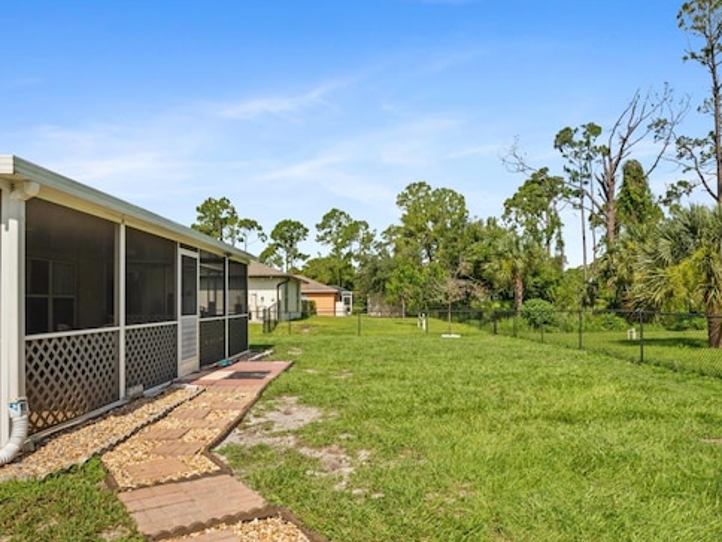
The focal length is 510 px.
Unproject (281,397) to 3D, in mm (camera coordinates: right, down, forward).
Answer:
(-1079, 1727, 6939)

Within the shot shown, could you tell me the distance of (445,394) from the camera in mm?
6916

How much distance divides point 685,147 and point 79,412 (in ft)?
102

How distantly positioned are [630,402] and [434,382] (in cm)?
278

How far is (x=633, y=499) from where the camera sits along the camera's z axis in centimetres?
319

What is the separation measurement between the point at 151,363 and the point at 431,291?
23.9 metres

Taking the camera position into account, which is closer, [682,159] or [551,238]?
[682,159]

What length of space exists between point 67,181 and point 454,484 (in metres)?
4.17

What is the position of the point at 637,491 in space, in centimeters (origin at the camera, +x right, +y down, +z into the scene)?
(186, 149, 332)

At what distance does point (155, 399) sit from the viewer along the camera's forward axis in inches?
259

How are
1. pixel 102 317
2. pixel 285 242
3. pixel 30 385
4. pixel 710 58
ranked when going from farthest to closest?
pixel 285 242 > pixel 710 58 > pixel 102 317 > pixel 30 385

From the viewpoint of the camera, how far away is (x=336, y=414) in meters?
5.88

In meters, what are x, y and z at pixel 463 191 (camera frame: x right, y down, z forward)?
(9.07, -6.96, 44.95)

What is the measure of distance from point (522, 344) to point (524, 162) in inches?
736

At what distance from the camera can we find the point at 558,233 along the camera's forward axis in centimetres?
3839

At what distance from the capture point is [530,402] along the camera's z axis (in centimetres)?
636

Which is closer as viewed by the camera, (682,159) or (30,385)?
(30,385)

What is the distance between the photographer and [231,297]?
11216 millimetres

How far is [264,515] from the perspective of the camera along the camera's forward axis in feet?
10.00

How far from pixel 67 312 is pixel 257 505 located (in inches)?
238

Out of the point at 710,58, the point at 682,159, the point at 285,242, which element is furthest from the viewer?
the point at 285,242

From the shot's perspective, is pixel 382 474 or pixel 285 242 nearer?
pixel 382 474

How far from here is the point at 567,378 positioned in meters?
8.10
